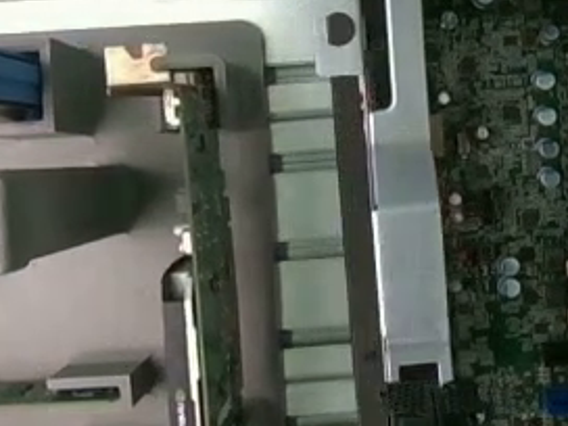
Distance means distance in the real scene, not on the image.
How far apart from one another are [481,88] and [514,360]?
119 mm

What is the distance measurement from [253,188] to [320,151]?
0.034 metres

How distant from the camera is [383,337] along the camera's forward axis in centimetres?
20.7

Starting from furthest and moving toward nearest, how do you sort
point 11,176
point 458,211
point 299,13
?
point 299,13, point 458,211, point 11,176

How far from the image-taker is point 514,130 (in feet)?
1.124

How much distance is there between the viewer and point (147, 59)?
0.826 ft

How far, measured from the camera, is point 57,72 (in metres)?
0.344

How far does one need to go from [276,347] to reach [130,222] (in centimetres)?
8.6

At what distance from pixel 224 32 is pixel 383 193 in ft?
0.610

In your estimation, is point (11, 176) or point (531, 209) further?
point (531, 209)

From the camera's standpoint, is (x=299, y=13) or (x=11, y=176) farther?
(x=299, y=13)

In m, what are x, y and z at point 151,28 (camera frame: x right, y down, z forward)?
(-0.058, -0.082, 0.371)

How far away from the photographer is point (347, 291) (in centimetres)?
36.3

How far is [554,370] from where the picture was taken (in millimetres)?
349

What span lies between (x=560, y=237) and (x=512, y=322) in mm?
42

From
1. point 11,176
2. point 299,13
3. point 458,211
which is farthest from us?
point 299,13

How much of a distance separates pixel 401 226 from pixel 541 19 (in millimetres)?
178

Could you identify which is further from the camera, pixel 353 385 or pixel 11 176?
pixel 353 385

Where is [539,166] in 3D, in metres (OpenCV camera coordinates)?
(0.110, -0.020, 0.342)

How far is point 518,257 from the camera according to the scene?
0.347 metres

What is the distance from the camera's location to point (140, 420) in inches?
15.02

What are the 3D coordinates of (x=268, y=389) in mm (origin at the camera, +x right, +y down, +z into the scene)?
(-6, 79, 378)

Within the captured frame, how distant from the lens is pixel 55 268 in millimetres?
381
